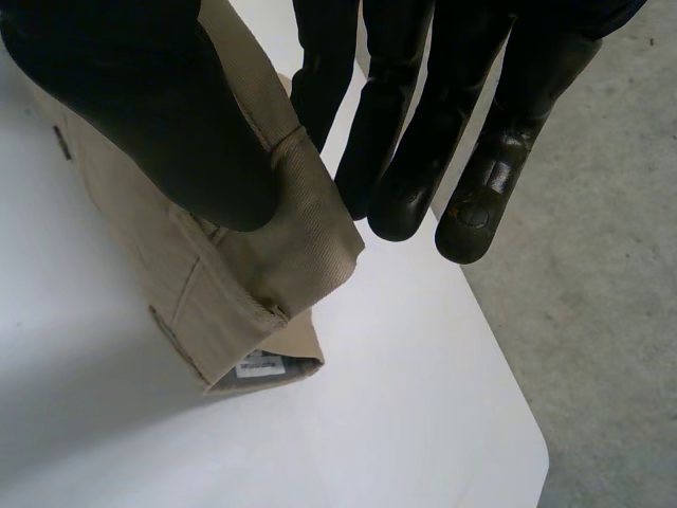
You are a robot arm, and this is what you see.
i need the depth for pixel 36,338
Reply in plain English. Along the camera's viewing axis, pixel 36,338 is 10.4in out.
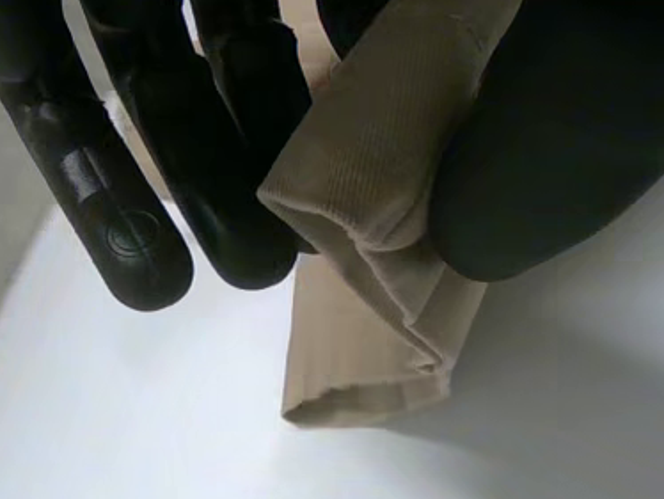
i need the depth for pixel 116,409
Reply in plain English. Along the camera's viewing axis, pixel 116,409 is 20.0in out.
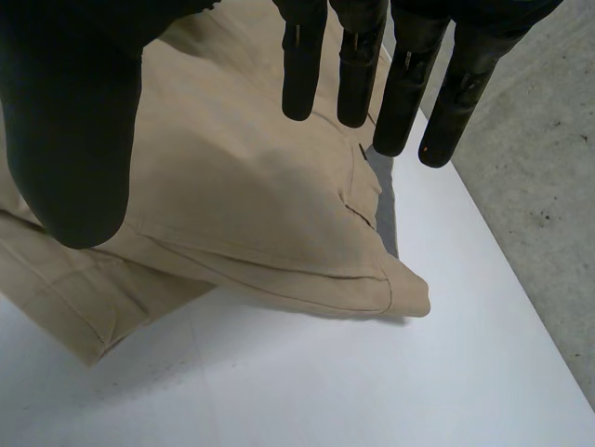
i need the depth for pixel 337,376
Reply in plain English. Along the camera's viewing axis, pixel 337,376 is 8.8in out.
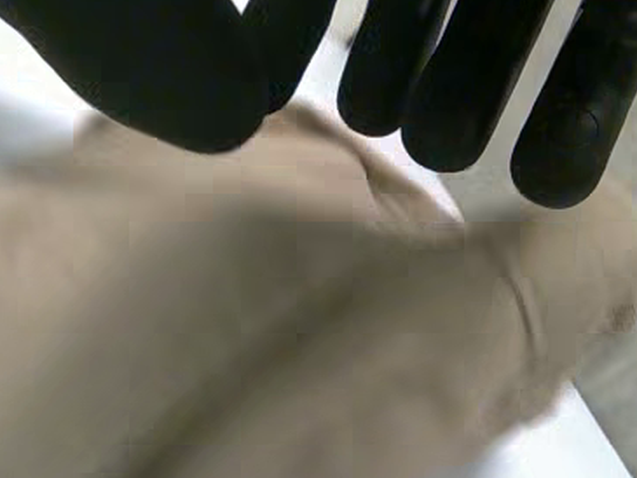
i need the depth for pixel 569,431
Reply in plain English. Along the camera's viewing axis, pixel 569,431 is 21.6in out.
